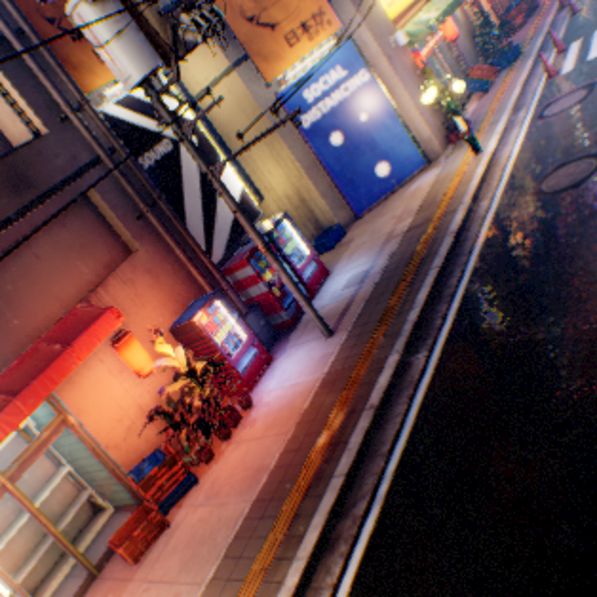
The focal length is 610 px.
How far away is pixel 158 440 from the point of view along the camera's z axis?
11.8 meters

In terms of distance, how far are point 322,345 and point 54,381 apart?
556cm

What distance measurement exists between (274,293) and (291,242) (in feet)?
6.08

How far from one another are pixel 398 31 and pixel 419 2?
5479 mm

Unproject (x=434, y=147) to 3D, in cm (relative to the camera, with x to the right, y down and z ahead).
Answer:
(396, -453, 1921)

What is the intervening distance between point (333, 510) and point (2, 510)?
22.2 ft

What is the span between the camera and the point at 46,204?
1147cm

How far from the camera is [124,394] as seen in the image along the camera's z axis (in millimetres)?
11525

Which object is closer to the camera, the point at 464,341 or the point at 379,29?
the point at 464,341

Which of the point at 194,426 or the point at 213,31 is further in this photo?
the point at 194,426

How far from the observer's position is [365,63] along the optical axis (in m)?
18.0

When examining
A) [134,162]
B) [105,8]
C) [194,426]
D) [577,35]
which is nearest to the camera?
[105,8]

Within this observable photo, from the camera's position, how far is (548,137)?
15.7 metres

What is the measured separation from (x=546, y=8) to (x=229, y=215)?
69.8 feet

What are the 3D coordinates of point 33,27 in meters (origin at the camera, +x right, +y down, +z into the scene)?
(-5.49, -5.56, 12.05)

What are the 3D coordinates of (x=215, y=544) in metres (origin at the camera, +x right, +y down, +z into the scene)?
(-1.28, 3.72, 8.98)

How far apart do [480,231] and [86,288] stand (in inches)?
327

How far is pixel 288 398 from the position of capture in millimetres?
11674

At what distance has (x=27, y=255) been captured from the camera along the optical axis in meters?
11.1

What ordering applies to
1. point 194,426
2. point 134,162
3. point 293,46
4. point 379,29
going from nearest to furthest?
point 194,426 < point 134,162 < point 293,46 < point 379,29

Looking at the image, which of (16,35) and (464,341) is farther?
(16,35)

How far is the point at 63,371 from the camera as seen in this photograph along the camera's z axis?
31.7ft

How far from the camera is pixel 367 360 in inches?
436
